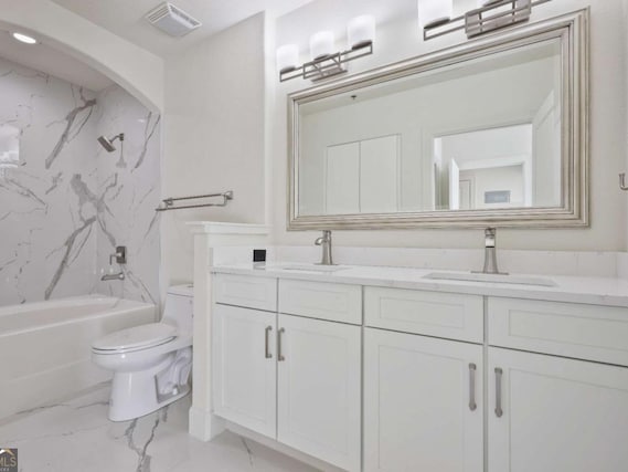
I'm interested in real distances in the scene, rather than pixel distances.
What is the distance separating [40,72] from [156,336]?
2.64 m

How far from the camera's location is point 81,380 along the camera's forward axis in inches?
84.7

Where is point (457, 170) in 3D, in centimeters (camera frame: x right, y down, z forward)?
(68, -31, 160)

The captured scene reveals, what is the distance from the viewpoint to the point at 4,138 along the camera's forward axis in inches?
102

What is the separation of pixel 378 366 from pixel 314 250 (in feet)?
2.80

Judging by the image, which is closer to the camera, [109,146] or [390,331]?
[390,331]

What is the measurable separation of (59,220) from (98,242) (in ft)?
1.26

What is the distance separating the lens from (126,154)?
293 centimetres

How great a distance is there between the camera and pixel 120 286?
117 inches

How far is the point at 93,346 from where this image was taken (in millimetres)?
1755

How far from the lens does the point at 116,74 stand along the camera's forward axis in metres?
2.27

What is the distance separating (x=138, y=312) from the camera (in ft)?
8.26

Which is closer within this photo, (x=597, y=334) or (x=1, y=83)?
(x=597, y=334)

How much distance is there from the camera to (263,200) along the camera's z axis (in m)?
2.06

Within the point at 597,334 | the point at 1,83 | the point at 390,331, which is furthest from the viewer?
the point at 1,83

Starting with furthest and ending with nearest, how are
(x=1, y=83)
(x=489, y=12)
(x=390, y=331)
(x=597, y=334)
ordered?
(x=1, y=83), (x=489, y=12), (x=390, y=331), (x=597, y=334)

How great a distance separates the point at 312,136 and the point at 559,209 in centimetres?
130

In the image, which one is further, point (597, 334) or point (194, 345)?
point (194, 345)

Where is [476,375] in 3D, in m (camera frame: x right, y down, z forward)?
(0.51, 0.44, 1.07)

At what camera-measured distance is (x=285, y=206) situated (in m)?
2.07

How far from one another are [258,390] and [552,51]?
6.41ft

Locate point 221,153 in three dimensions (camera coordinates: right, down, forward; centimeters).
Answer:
(-64, -57, 224)

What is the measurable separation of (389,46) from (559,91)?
0.82 metres
